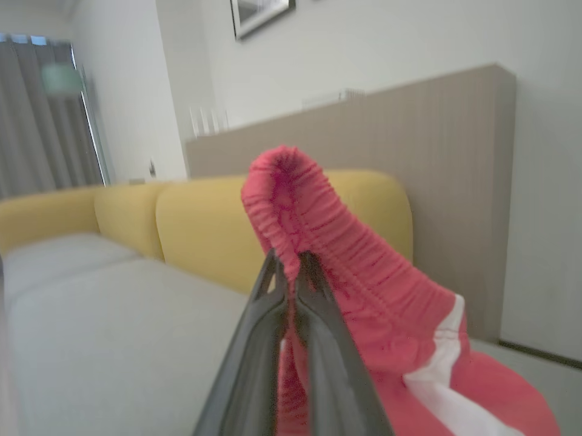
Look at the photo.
Prompt: The surface at (44, 119): more than 2000 millimetres from the lens or not?
Response: Yes.

Prompt: Looking at this photo, what's the depth of the surface at (140, 198)? Roughly is fine. Answer in a sentence.
Response: The surface at (140, 198) is at a depth of 1543 millimetres.

Prompt: Tell me: the surface at (576, 392) or the surface at (293, 118), which is nearer the camera? Answer in a sentence.
Response: Between the surface at (576, 392) and the surface at (293, 118), the lens is nearest to the surface at (576, 392).

